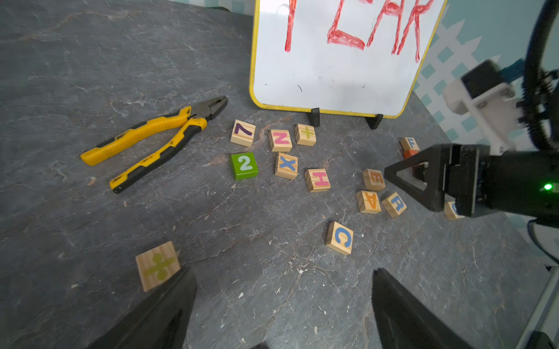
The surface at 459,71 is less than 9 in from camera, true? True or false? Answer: false
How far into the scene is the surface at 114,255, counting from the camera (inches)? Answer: Roughly 7.0 in.
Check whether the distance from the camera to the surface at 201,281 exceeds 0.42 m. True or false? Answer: false
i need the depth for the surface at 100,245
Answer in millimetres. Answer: I'd say 179 mm.
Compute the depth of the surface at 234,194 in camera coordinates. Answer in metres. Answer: It's roughly 0.244 m from the lens.
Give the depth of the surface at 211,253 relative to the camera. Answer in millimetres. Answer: 207 mm from the camera.
